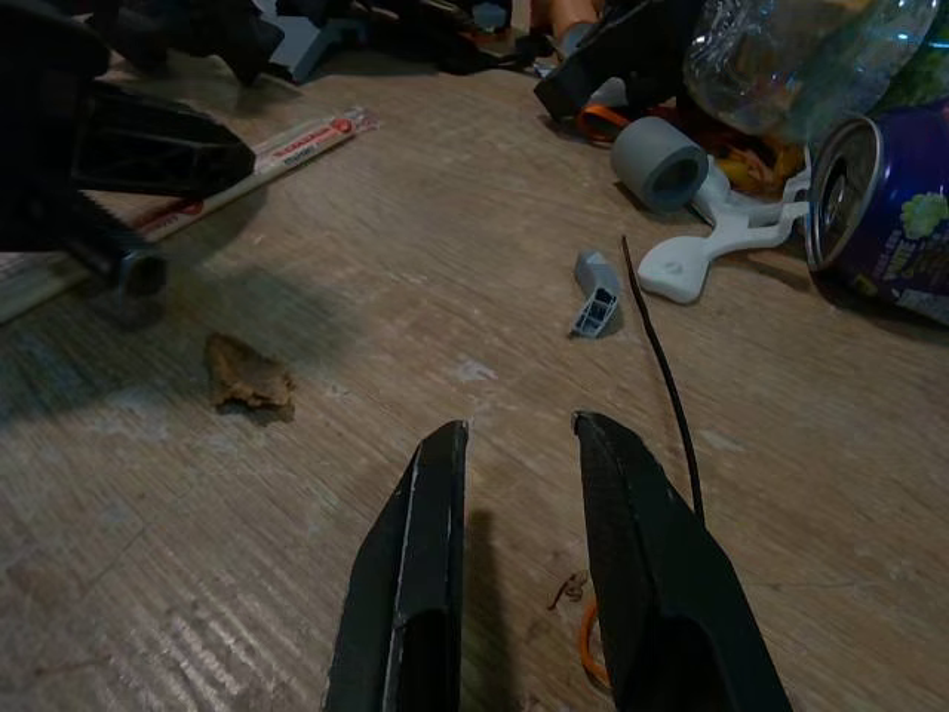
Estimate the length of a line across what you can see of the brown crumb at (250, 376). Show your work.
True size ≈ 2.0 cm
Edges: (208, 368), (293, 384)
Size in pixels = √((293 − 208)² + (384 − 368)²) = 86 px
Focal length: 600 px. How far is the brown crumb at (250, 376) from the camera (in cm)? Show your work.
Depth = focal length × true size ÷ size in pixels = 600 × 2.0 ÷ 86 = 14.0 cm
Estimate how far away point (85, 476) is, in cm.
12.6
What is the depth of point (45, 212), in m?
0.146
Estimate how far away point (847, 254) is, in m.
0.186
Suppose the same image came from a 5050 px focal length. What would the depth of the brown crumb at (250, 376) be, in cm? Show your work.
Depth = focal length × true size ÷ size in pixels = 5050 × 2.0 ÷ 86 = 117.4 cm
